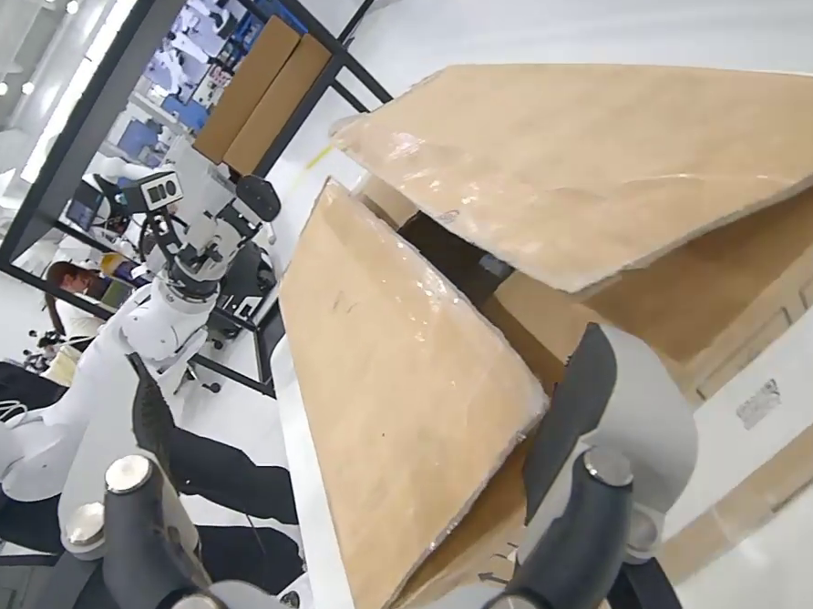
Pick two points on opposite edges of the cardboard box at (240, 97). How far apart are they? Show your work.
Physical span ~ 30.1 cm
Endpoints: (204, 155), (287, 25)
Span in pixels = sqrt((287 - 204)**2 + (155 - 25)**2) = 154 px
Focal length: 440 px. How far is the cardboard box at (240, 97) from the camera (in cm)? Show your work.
Depth = focal length * physical span / span in pixels = 440 * 30.1 / 154 = 86.0 cm
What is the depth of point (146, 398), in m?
0.098
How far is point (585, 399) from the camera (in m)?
0.085
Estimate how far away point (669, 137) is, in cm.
14.8
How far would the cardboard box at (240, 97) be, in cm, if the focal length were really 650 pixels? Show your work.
Depth = focal length * physical span / span in pixels = 650 * 30.1 / 154 = 127.0 cm
